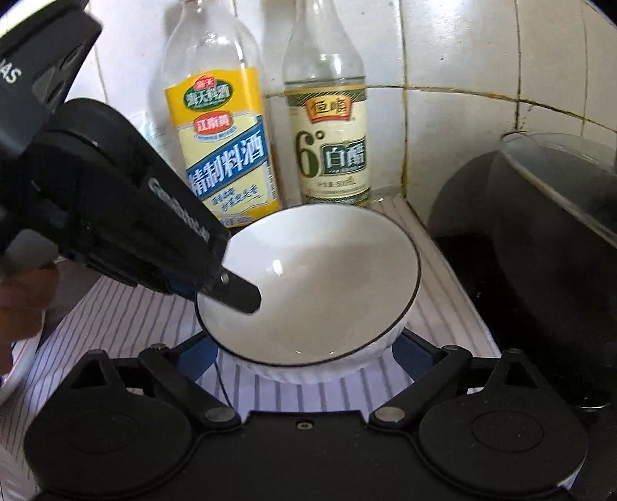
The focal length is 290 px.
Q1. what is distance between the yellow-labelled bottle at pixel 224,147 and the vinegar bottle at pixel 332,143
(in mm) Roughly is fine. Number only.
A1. 87

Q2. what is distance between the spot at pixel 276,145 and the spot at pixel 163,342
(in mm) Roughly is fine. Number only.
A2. 203

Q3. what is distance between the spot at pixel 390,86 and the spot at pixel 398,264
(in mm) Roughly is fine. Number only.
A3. 211

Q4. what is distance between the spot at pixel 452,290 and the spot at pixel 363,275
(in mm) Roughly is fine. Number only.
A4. 102

